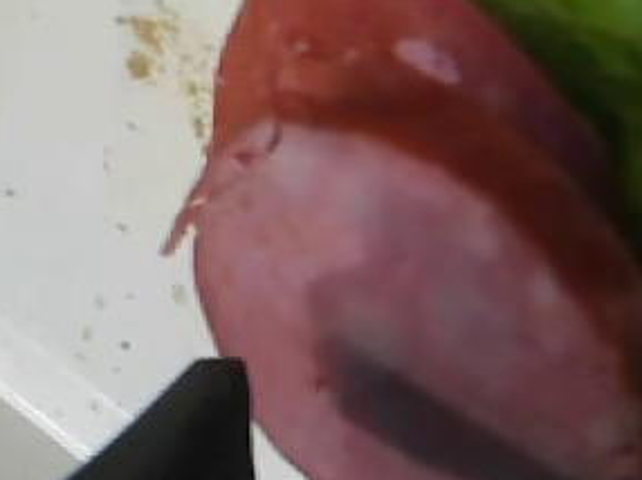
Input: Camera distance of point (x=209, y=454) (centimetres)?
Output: about 10.5 centimetres
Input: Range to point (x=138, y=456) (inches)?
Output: about 3.9 inches
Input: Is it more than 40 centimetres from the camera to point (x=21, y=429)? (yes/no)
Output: no
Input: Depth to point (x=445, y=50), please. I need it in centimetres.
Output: about 11.7 centimetres
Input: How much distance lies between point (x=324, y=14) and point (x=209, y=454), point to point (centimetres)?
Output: about 5.2 centimetres
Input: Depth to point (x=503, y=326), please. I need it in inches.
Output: about 4.3 inches
